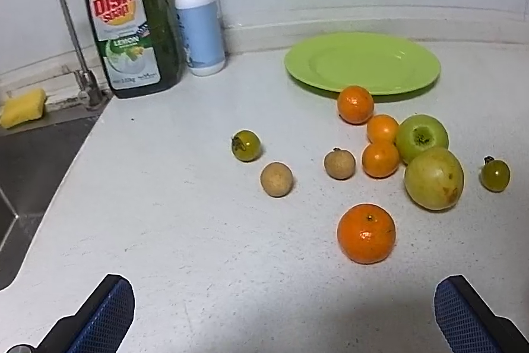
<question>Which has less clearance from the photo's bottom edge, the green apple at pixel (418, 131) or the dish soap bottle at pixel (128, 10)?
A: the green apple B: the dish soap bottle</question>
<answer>A</answer>
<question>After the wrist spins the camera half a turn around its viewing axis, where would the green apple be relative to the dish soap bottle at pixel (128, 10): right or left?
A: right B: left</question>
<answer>B</answer>
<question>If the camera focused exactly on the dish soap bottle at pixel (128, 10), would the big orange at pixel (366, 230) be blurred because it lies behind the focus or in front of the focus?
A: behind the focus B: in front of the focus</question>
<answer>B</answer>
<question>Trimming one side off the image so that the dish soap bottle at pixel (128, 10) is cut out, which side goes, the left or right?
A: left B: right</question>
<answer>A</answer>
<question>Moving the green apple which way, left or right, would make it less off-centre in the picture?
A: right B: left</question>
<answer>B</answer>
